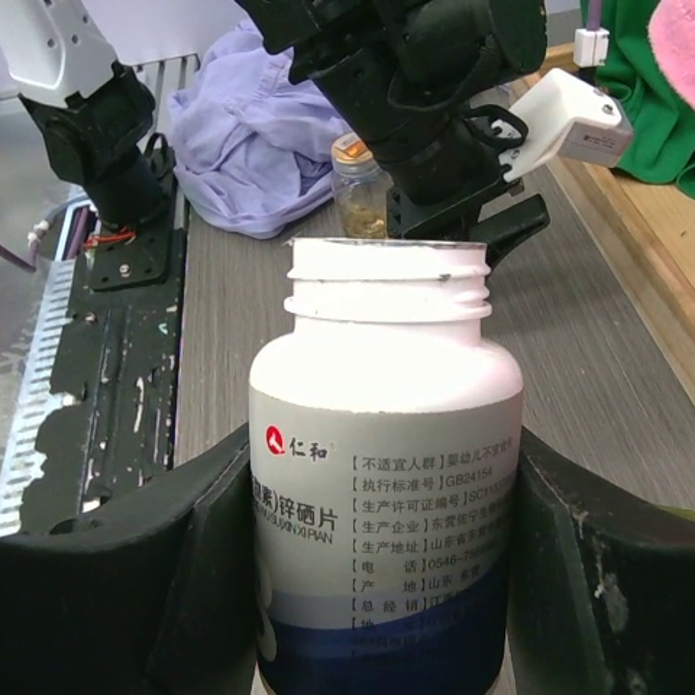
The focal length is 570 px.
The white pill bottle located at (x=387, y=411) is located 6.5 cm from the end effector's fingertips.
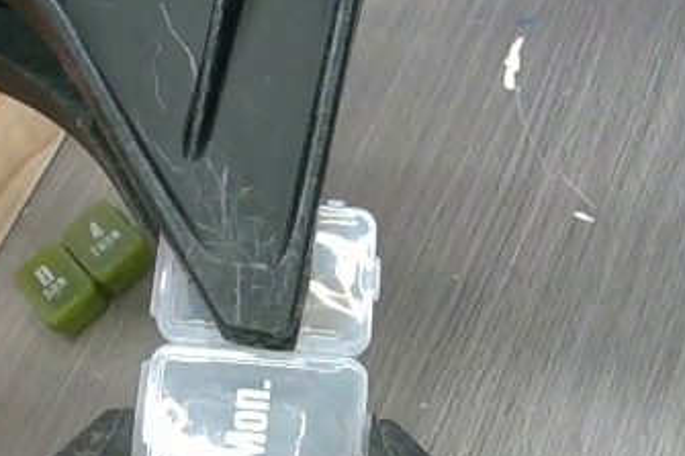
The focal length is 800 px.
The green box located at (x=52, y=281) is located 23.9 cm from the end effector's fingertips.
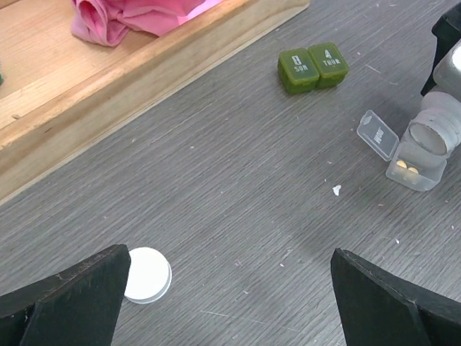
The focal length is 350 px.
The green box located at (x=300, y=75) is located 22.8 cm from the end effector's fingertips.
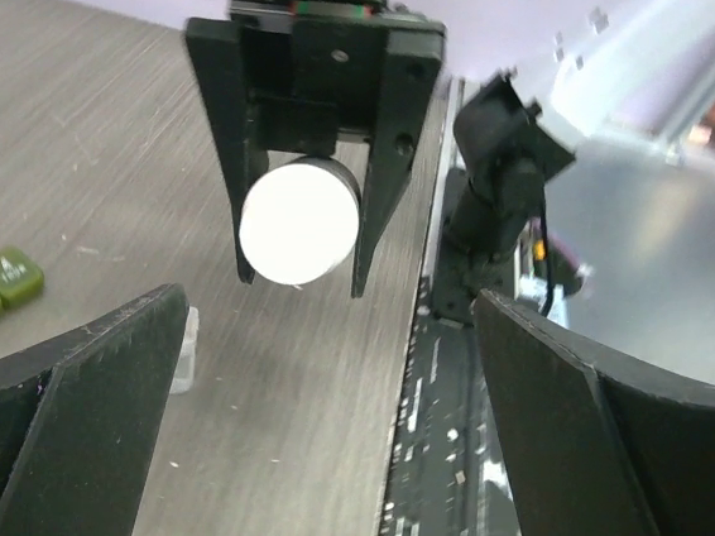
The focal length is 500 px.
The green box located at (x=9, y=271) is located 29.7 cm from the end effector's fingertips.
